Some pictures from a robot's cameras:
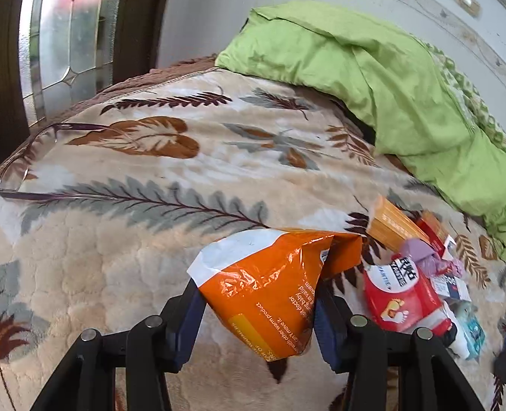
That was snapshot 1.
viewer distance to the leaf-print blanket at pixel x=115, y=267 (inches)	5.6
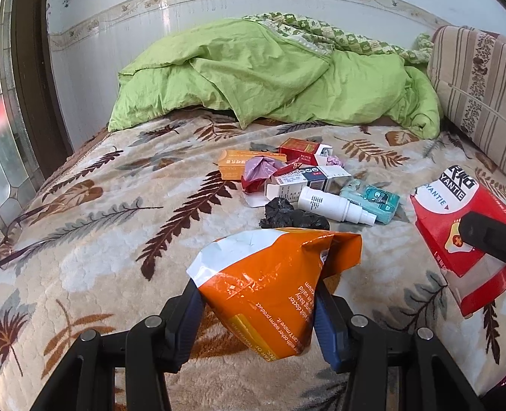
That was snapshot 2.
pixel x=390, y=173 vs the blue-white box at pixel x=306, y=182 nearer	blue-white box at pixel x=306, y=182
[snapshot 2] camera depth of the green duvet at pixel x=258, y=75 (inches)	20.3
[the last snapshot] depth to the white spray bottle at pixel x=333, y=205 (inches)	10.3
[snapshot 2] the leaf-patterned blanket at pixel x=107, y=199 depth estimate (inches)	12.8
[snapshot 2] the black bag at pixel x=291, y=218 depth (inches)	9.0
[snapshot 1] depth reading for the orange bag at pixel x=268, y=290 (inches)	3.5
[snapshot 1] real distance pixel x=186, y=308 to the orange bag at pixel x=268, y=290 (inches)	1.3
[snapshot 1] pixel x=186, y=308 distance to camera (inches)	3.2
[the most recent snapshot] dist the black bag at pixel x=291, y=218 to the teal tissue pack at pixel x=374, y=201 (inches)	4.9
